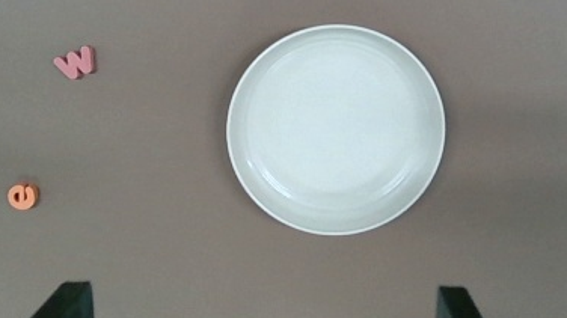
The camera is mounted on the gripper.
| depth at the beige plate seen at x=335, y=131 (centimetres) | 55.1 |
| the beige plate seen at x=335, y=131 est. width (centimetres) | 20.0 |
